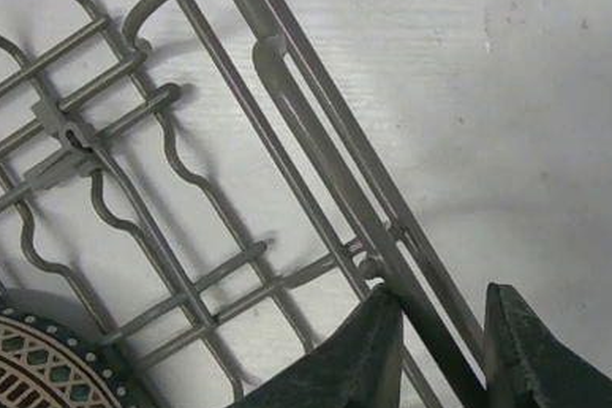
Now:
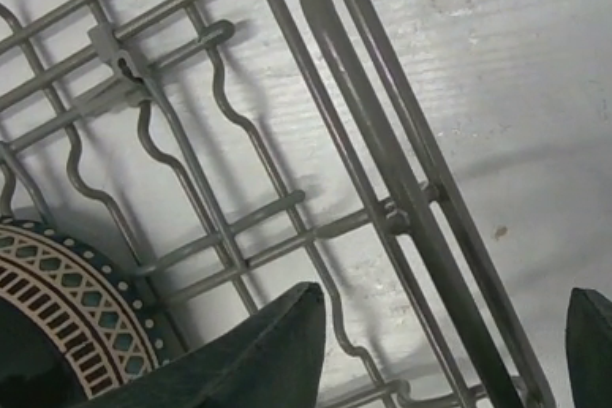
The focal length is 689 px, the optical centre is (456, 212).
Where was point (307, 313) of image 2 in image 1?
on the gripper
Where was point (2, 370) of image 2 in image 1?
out of view
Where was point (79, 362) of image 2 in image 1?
out of view
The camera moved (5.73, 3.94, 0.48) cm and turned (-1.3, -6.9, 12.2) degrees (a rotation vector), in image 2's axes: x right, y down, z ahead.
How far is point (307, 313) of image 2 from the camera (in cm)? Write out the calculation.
Match in image 1: it moves with the camera, so can't triangulate
Estimated depth ≈ 12.9 cm
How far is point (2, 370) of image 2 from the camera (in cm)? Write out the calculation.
Match in image 1: out of view, so can't triangulate
Estimated depth ≈ 18.7 cm
